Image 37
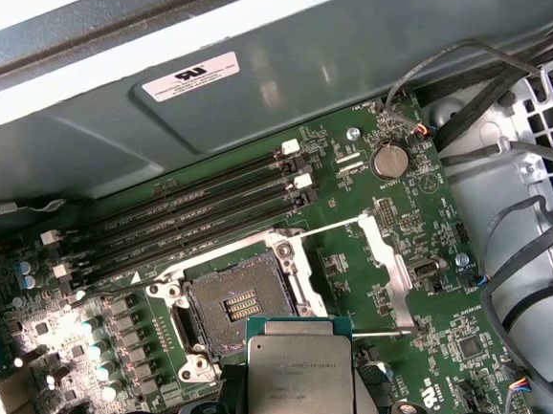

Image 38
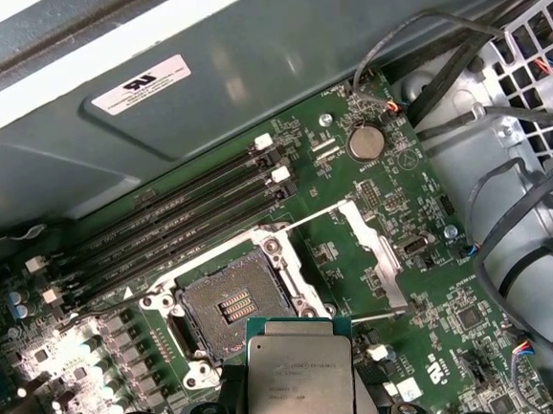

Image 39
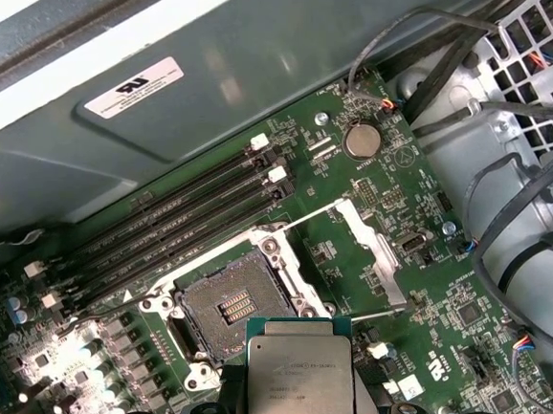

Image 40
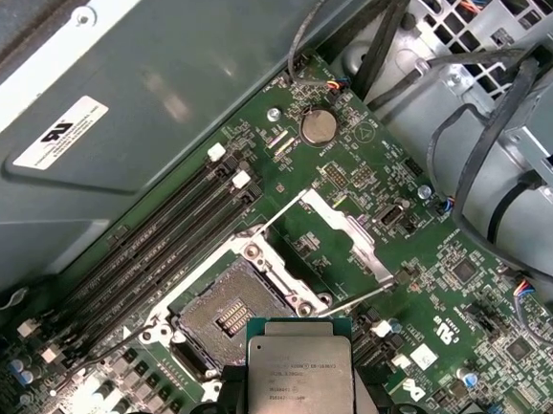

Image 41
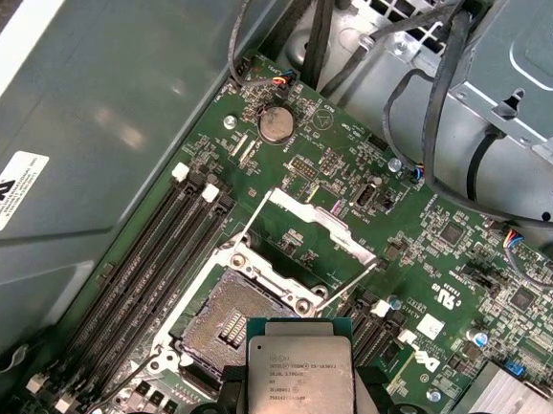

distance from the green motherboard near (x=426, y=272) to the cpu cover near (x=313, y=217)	0.075 m
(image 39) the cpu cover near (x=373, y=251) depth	0.224 m
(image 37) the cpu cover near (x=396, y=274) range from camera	0.227 m
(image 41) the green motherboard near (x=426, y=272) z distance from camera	0.225 m
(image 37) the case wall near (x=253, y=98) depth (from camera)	0.164 m
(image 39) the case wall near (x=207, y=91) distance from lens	0.151 m
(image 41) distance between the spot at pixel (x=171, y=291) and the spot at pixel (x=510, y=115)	0.192 m
